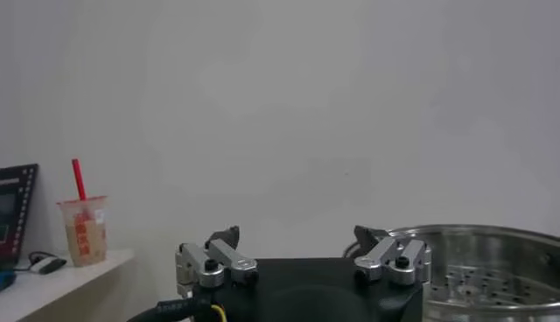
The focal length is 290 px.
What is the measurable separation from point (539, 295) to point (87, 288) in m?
0.940

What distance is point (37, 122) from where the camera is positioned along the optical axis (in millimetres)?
735

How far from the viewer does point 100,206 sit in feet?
2.009

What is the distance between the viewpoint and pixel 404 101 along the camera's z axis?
0.662m

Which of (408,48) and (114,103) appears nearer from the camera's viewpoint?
(408,48)

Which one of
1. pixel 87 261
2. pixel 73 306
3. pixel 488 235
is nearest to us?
pixel 488 235

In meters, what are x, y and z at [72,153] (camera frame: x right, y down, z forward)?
(-0.541, -0.026, 0.731)

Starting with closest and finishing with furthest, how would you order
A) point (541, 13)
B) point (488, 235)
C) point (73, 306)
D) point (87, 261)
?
point (488, 235) → point (87, 261) → point (541, 13) → point (73, 306)

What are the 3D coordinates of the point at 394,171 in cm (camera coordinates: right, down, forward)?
(26.0, 1.9, 67.1)

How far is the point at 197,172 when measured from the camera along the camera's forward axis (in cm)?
70.7

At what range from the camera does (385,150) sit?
26.37 inches

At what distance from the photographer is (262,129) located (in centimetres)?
69.0

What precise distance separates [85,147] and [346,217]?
678 mm

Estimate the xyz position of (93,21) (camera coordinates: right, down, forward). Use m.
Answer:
(-0.472, -0.354, 0.708)

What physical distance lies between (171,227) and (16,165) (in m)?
0.444

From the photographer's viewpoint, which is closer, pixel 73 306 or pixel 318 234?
pixel 318 234

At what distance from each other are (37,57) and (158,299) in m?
0.689

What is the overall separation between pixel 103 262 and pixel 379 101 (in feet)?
2.321

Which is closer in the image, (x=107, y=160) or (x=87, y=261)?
(x=87, y=261)

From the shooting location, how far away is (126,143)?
0.718m

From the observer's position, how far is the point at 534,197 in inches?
25.66

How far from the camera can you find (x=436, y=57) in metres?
0.652

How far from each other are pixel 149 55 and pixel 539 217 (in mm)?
998
